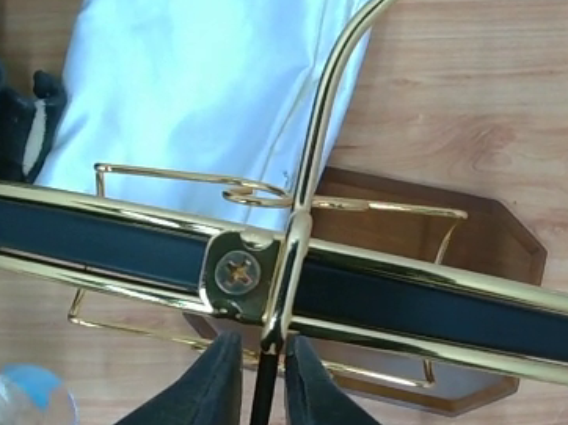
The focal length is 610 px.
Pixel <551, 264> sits 38.3 cm from the camera.
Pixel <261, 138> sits 40.1 cm from the camera.
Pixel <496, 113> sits 40.0 cm from the camera.
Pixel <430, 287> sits 12.7 cm from the camera.
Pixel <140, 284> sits 12.0 cm from the camera.
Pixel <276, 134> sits 39.9 cm from the camera.
